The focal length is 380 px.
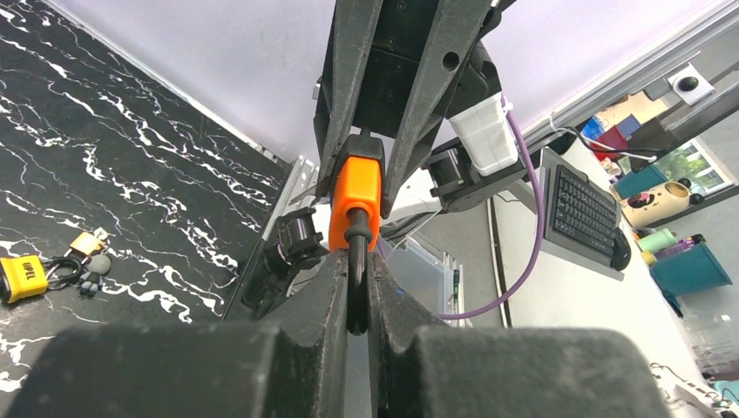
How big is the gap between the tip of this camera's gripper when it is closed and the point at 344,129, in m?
0.063

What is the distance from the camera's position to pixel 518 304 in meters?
2.677

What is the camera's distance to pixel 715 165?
239.7 cm

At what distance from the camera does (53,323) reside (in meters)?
0.440

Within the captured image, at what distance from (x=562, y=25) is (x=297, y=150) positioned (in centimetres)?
56.1

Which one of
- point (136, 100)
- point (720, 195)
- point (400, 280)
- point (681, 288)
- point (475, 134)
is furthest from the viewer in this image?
point (720, 195)

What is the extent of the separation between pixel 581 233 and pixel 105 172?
863mm

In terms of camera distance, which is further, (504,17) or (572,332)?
(504,17)

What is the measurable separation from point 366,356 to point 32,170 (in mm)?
607

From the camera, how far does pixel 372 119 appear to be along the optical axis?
0.750ft

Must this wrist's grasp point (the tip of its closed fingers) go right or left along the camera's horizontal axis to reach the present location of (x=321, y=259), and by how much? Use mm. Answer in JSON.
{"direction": "left", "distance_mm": 66}

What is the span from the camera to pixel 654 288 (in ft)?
6.841

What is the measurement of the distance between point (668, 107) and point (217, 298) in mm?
832

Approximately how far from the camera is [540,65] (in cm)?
65.3

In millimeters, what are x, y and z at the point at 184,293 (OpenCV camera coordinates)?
(-265, 121, 557)

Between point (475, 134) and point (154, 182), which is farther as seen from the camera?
point (154, 182)

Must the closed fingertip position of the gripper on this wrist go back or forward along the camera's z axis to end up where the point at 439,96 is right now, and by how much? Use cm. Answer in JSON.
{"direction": "forward", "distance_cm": 3.1}

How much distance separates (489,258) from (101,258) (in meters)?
2.806

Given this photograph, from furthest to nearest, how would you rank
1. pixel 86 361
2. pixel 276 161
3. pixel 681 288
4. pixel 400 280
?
1. pixel 681 288
2. pixel 400 280
3. pixel 276 161
4. pixel 86 361

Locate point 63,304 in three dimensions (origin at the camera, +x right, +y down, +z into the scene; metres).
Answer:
(-0.366, 0.112, 0.454)

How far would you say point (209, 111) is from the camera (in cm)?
76.5

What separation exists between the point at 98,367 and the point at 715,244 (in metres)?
2.981

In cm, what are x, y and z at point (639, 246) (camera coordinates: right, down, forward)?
(172.4, 20.8, 232.2)

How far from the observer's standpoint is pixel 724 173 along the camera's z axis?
2.337m

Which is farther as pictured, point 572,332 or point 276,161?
point 276,161

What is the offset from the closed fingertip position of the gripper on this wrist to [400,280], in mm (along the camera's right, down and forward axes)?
(93, 146, 755)

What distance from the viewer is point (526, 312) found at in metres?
2.596
